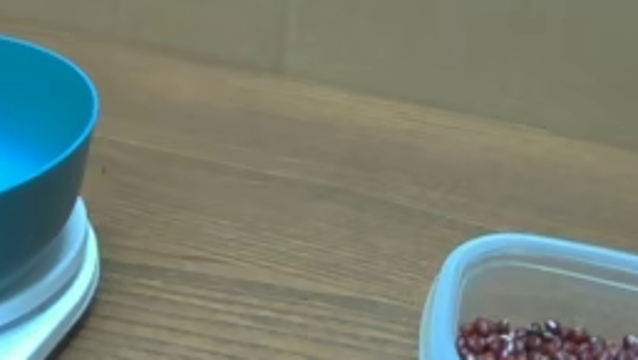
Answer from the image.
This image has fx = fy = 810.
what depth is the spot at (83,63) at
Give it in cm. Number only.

62.0

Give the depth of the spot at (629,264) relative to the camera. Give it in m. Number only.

0.343

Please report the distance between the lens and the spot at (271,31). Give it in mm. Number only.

636

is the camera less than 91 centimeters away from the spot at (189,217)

Yes

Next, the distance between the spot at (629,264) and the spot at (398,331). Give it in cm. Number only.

11.3

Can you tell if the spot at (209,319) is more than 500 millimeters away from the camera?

No

